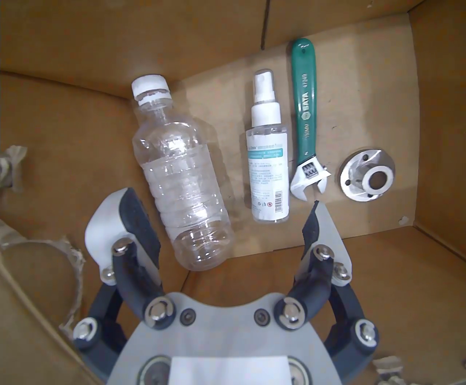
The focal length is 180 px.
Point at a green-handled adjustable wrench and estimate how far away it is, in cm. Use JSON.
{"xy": [309, 172], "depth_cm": 17.6}
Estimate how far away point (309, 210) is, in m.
0.209
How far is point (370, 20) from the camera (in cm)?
13.3
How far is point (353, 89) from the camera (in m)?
0.158
